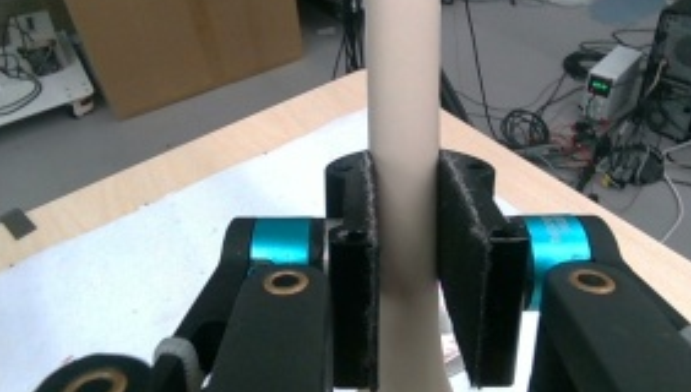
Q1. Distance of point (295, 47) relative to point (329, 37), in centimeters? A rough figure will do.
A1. about 21 cm

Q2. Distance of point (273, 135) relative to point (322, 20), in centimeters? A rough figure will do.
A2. about 186 cm

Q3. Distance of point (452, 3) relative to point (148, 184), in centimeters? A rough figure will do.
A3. about 210 cm

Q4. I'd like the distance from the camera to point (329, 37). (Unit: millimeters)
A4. about 2192 mm

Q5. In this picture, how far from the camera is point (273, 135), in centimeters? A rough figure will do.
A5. about 60 cm

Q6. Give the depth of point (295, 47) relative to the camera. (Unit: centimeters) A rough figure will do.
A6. about 204 cm

